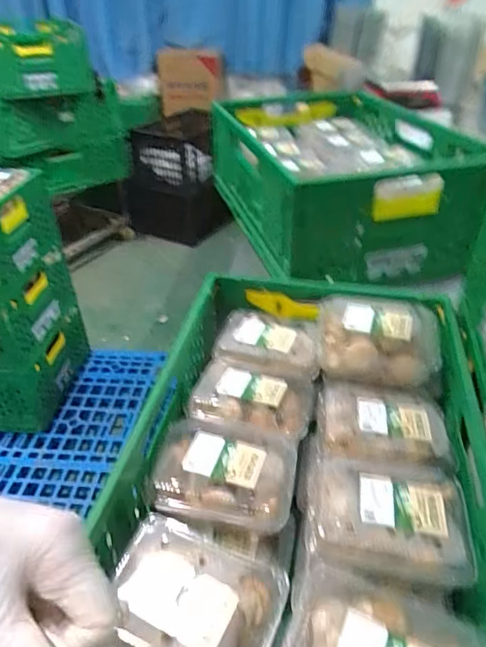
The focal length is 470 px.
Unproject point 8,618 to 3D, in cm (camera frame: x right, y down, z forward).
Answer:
(-9.4, 11.8, 18.9)

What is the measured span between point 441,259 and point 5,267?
0.984 meters

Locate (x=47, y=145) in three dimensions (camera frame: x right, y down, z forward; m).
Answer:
(-0.873, -0.795, 2.099)

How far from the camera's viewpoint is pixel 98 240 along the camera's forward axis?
8.202 ft

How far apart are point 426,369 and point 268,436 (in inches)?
9.72

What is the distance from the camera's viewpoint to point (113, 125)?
84.97 inches

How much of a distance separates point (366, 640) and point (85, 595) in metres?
0.319

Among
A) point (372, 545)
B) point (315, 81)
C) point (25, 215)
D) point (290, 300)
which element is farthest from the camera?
point (315, 81)

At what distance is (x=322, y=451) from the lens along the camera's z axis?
24.47 inches

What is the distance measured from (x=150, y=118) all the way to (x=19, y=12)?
74.3cm

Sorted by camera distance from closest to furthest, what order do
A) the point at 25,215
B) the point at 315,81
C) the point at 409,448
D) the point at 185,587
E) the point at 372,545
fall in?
the point at 185,587
the point at 372,545
the point at 409,448
the point at 25,215
the point at 315,81

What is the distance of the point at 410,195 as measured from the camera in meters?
0.783

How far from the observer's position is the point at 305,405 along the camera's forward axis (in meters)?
0.701

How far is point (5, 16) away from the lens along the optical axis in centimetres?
230.9

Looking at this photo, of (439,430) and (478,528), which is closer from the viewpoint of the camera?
(478,528)

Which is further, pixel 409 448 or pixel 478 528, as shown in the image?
pixel 409 448

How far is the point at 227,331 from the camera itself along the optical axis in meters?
0.787

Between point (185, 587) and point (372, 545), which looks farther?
point (372, 545)

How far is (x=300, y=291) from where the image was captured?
32.07 inches

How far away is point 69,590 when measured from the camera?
201mm

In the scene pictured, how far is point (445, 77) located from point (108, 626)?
2.844 meters

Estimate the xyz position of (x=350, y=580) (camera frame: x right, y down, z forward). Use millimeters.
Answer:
(109, 261, 478)

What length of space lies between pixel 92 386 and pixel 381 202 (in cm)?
116.8
